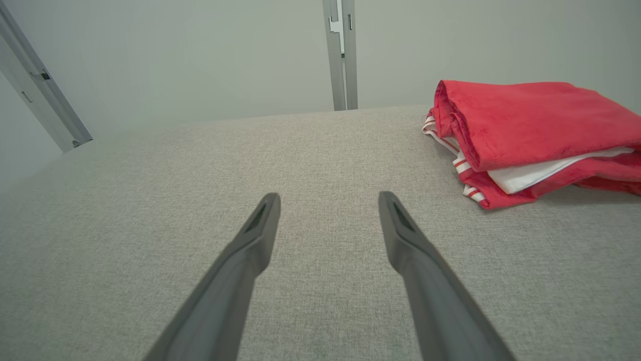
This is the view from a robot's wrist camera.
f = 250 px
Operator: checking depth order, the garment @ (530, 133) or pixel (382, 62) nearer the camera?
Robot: garment @ (530, 133)
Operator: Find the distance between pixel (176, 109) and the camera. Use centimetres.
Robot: 84
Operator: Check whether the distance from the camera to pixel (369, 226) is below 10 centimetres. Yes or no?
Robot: No.
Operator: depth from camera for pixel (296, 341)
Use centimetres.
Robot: 17
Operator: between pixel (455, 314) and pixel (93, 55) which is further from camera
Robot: pixel (93, 55)
